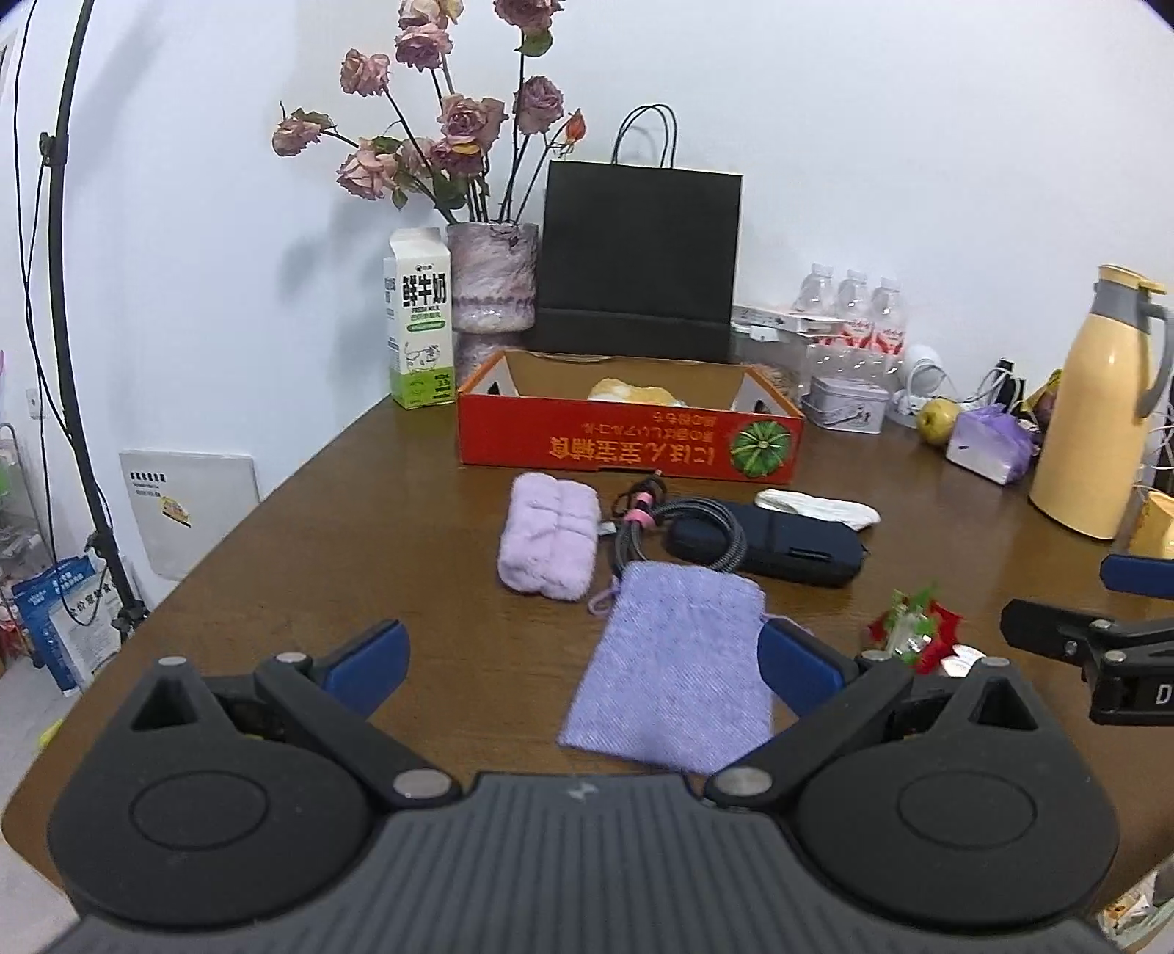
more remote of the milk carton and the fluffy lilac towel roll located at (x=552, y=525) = the milk carton
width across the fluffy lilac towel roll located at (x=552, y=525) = 5.6 cm
